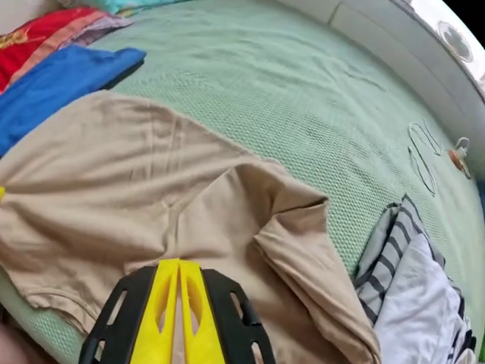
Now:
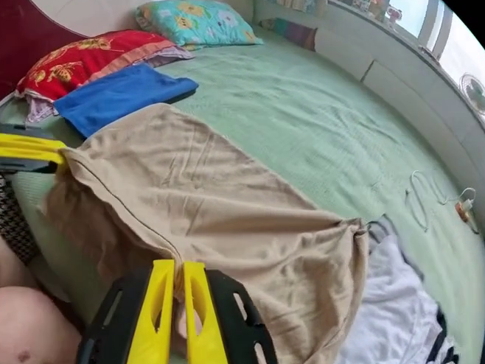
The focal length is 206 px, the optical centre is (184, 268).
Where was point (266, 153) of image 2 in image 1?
[258, 132]
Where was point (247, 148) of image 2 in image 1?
[232, 130]
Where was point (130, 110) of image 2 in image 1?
[61, 109]
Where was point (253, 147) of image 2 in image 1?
[240, 126]
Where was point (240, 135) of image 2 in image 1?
[218, 111]
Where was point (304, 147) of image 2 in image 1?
[300, 114]
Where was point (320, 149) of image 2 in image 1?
[319, 114]
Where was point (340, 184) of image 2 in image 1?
[352, 160]
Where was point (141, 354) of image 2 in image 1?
moved
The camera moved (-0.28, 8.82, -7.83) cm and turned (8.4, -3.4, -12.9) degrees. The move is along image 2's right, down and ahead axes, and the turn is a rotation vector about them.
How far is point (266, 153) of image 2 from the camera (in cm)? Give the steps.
Match in image 1: (258, 132)
Lens distortion: too large to triangulate
Depth by eye ≈ 31.2 cm
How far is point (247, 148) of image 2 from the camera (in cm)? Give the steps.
Match in image 1: (232, 130)
Lens distortion: too large to triangulate
Depth by eye ≈ 31.5 cm
